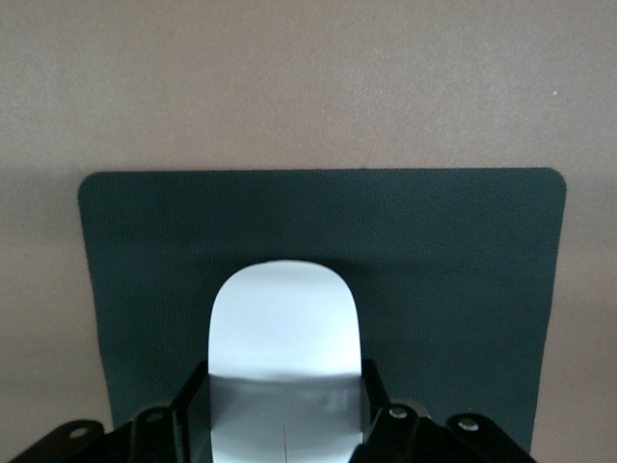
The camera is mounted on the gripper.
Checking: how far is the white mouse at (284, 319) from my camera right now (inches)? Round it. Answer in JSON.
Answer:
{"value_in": 6}
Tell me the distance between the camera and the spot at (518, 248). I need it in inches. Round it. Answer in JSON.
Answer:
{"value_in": 6}
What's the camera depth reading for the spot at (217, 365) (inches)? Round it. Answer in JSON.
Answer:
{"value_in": 6}
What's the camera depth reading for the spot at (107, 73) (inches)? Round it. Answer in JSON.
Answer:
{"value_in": 6}
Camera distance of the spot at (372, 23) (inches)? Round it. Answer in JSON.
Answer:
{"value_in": 6}
